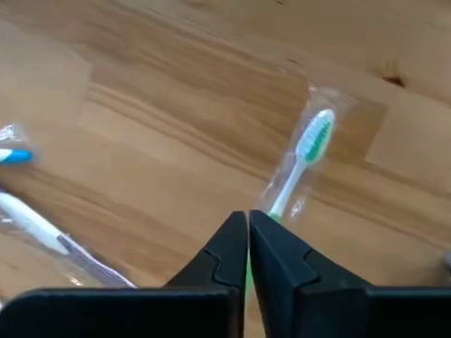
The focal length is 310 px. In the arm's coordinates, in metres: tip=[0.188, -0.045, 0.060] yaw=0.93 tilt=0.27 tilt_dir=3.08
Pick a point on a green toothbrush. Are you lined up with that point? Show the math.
Green toothbrush: at (301, 161)
Spot straight below the gripper: (258, 184)
Gap right in the image ≈ 0.024 m
Gap up in the image ≈ 0.014 m
Image right, in the arm's axes = (cos(yaw), sin(yaw)) = (cos(0.93), sin(0.93)) = (0.598, 0.802)
Image up, in the arm's axes = (-sin(yaw), cos(yaw)) = (-0.802, 0.598)
Move = gap right × image right + gap up × image up = 0.024 × (0.598, 0.802) + 0.014 × (-0.802, 0.598) = (0.003, 0.028) m
New position = tip + move = (0.188, -0.045) + (0.003, 0.028) = (0.191, -0.017) m
Length of the move = √(0.003² + 0.028²) = 0.028 m
Lined up (within 0.02 m)? 0.028 ≥ 0.02, so no
